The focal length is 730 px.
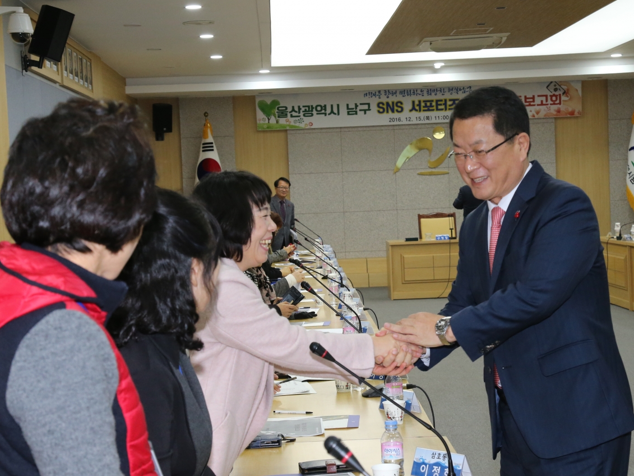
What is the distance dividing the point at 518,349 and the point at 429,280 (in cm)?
783

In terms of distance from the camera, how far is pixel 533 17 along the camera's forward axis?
706cm

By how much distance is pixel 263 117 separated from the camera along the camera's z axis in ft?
36.9

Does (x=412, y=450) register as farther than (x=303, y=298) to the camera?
No

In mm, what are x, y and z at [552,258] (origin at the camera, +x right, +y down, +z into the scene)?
(582, 51, 1819)

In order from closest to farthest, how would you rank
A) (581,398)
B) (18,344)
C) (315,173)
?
(18,344), (581,398), (315,173)

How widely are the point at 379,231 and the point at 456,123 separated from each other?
9.43 meters

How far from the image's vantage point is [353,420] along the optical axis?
7.93 feet

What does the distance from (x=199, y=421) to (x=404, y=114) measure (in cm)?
1026

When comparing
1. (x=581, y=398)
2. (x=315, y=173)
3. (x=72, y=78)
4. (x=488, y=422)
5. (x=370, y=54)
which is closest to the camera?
(x=581, y=398)

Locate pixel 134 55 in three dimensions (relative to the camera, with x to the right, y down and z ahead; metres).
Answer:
(-2.13, -2.13, 8.61)

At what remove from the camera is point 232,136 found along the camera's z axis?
11.4 metres

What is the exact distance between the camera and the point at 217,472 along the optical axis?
1.69 m

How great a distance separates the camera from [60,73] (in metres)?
7.05

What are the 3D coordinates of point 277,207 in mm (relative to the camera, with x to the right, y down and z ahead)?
(-535, -401, 9844)

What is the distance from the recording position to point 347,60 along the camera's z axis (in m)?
9.91

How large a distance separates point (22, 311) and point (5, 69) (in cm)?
556

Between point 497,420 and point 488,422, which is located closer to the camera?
point 497,420

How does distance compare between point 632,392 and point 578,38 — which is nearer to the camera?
point 632,392

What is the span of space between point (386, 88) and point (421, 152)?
43.5 inches

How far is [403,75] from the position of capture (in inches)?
412

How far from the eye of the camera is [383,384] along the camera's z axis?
276 cm

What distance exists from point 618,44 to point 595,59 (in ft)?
2.04
